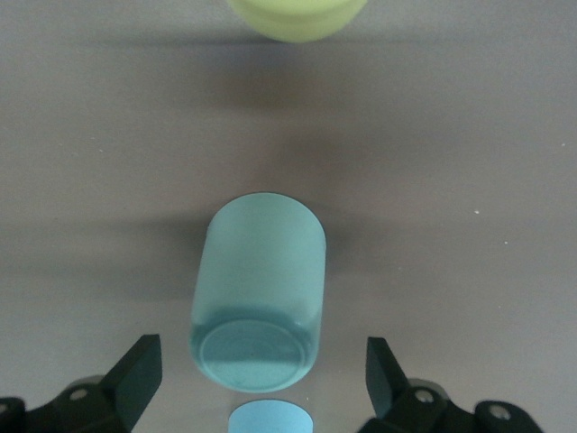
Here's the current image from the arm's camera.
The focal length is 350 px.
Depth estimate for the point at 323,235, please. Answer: approx. 8.3 inches
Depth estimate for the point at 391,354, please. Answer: approx. 5.1 inches
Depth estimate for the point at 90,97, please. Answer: approx. 7.0 inches
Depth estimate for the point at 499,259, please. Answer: approx. 8.8 inches
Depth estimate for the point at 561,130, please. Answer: approx. 7.2 inches
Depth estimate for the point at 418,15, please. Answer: approx. 6.3 inches
